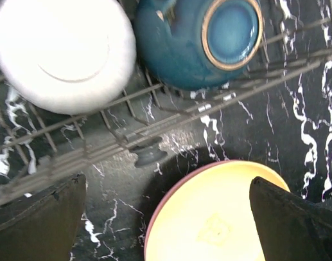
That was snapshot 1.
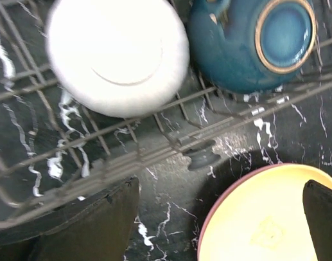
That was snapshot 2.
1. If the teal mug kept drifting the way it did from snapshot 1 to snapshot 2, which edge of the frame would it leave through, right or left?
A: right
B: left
A: right
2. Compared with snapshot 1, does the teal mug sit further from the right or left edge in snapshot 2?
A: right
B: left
B: left
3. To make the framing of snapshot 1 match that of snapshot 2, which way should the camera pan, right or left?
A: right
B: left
B: left
